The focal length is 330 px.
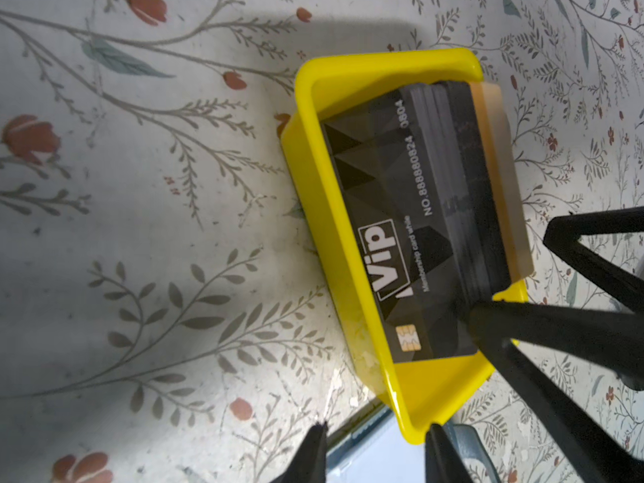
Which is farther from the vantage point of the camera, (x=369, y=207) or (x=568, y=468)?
(x=568, y=468)

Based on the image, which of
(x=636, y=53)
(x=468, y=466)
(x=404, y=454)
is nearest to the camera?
(x=404, y=454)

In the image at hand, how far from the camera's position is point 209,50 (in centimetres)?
13.0

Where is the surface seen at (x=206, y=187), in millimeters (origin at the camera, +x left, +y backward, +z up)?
(40, -129, 18)

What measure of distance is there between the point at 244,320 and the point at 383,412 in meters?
0.079

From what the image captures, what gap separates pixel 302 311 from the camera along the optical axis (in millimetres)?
144

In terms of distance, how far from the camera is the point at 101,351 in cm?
11.3

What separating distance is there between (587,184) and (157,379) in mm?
351

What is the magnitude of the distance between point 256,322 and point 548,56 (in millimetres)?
291

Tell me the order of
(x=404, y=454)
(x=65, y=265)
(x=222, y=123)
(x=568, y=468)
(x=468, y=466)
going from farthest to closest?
1. (x=568, y=468)
2. (x=468, y=466)
3. (x=404, y=454)
4. (x=222, y=123)
5. (x=65, y=265)

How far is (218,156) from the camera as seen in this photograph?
13.1 cm

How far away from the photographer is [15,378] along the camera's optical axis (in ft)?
0.343

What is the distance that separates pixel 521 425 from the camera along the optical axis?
0.220m

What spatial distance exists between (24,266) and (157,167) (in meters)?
0.043

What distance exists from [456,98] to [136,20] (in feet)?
0.360

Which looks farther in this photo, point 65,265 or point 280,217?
point 280,217

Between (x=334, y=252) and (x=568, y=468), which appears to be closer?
(x=334, y=252)

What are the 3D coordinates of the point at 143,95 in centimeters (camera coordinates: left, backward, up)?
(5.6, -12.1, 4.4)

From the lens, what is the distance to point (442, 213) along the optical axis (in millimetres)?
117

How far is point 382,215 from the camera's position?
123 millimetres

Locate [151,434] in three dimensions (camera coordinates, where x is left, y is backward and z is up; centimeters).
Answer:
(5.5, -11.8, -6.0)

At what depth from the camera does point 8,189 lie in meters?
0.105

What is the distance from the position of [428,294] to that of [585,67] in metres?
0.309
